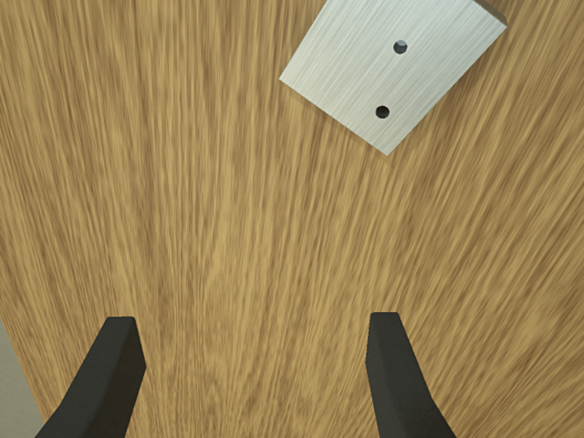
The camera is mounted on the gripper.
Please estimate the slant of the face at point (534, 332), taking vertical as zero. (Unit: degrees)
90 degrees
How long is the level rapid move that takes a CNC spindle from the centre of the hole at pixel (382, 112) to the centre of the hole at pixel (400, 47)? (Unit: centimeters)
4 cm
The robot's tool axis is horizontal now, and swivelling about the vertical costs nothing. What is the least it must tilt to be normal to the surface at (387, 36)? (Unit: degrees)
90 degrees
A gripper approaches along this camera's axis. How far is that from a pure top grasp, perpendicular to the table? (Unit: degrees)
41 degrees
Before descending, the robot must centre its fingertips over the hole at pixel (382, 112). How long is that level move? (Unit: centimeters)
2 cm
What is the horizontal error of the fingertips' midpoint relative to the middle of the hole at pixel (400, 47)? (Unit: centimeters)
5 cm
